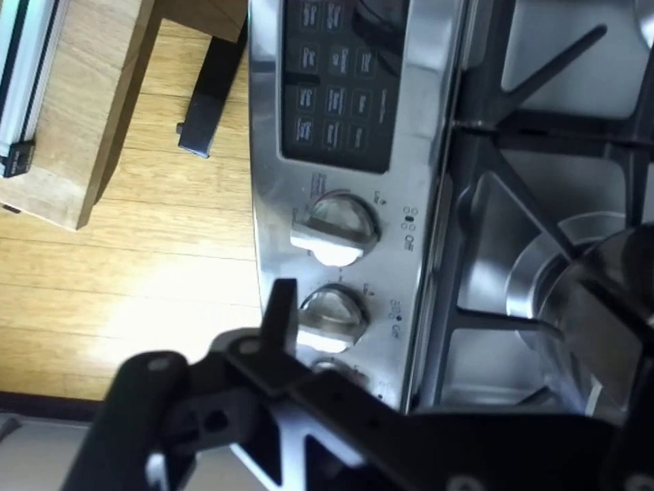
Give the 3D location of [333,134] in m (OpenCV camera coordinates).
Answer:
(0.005, -0.078, 0.354)

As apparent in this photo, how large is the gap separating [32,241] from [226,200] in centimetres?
57.8

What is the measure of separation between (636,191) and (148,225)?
1291 mm

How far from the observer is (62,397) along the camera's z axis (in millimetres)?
1613

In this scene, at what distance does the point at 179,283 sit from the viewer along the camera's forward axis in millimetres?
1460

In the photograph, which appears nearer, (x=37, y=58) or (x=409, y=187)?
(x=409, y=187)

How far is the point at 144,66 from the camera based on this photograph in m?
0.600

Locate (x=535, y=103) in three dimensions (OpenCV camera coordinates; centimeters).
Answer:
(13.7, -9.2, 32.5)

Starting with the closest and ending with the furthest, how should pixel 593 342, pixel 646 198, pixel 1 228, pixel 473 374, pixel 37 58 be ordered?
pixel 593 342 < pixel 646 198 < pixel 473 374 < pixel 37 58 < pixel 1 228

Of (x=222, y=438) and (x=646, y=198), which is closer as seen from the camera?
(x=222, y=438)

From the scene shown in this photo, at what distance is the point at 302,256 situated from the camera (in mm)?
383

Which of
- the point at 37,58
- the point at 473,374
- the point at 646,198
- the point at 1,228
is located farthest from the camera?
the point at 1,228

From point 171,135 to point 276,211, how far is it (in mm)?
1040

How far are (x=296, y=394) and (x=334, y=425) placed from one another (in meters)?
0.011

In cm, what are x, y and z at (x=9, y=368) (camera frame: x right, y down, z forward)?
(-99.8, 38.7, 159.2)

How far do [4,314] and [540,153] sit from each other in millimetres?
1654

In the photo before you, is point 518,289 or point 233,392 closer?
point 233,392

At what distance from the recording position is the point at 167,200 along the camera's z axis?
1379mm

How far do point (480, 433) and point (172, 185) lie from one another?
1.365 m

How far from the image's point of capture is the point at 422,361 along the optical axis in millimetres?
378

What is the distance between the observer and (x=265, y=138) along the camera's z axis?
1.221ft

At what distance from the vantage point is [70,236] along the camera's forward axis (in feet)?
4.693

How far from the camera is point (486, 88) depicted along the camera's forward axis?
30.1 cm
